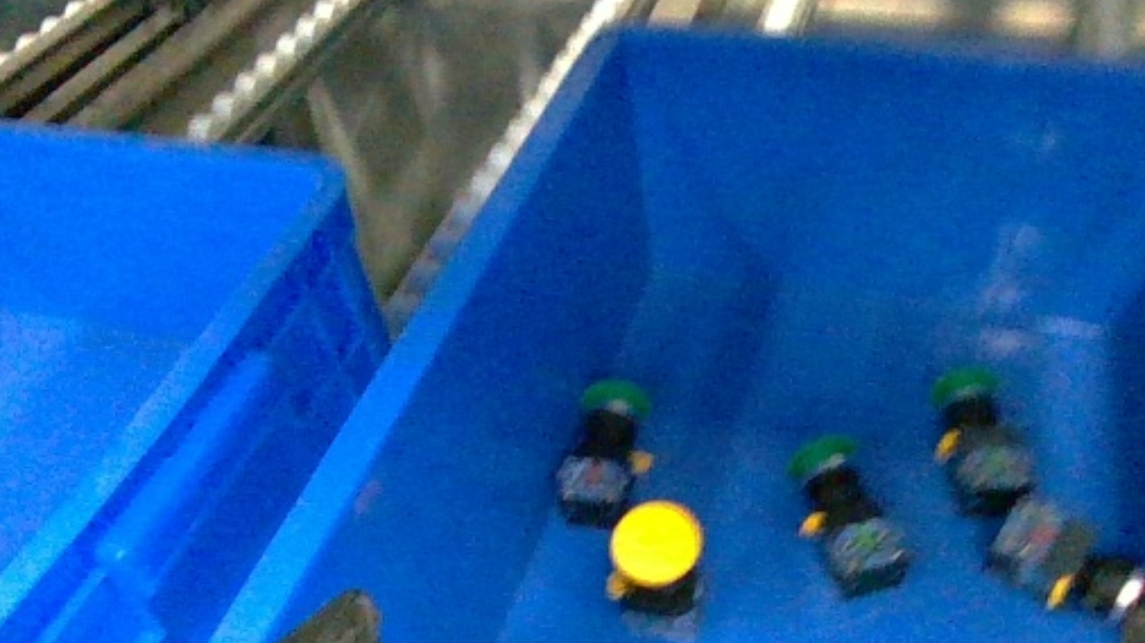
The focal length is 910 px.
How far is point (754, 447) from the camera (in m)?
0.506
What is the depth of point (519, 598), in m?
0.446
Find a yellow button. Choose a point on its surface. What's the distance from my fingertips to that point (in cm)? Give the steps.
Where the fingertips would meet: pixel (729, 610), depth ≈ 10.2 cm
Yellow button: pixel (659, 537), depth ≈ 40.2 cm
Ahead = object depth - fingertip depth = 40.2 - 10.2 = 30.0 cm
Right of the fingertips ≈ -0.5 cm
Down from the fingertips ≈ 3.1 cm
Distance = √(ahead² + right² + down²) = √(30.0² + (-0.5)² + 3.1²) = 30.2 cm
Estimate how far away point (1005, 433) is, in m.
0.474
